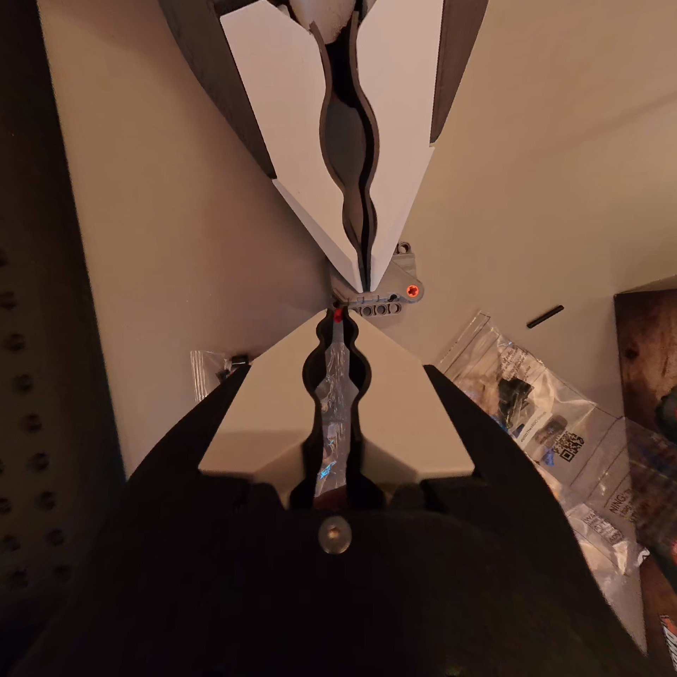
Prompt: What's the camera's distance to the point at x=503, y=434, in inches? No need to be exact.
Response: Measured from the camera, the point at x=503, y=434 is 3 in away.

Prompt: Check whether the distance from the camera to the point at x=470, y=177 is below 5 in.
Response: no

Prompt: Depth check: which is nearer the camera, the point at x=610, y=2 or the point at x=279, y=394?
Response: Out of the point at x=610, y=2 and the point at x=279, y=394, closest to the camera is the point at x=279, y=394.

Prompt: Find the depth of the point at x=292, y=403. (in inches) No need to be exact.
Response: Relative to the camera, the point at x=292, y=403 sits at a depth of 3 in.

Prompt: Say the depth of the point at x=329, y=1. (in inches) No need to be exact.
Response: From the viewpoint of this photo, the point at x=329, y=1 is 3 in away.

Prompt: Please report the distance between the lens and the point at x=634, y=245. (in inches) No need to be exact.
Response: By my estimate, the point at x=634, y=245 is 7 in from the camera.

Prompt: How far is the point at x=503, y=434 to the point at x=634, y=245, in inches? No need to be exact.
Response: The distance from the point at x=503, y=434 to the point at x=634, y=245 is 8 in.

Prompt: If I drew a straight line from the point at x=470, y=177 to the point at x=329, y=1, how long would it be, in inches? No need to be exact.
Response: Going straight from the point at x=470, y=177 to the point at x=329, y=1 covers 5 in.

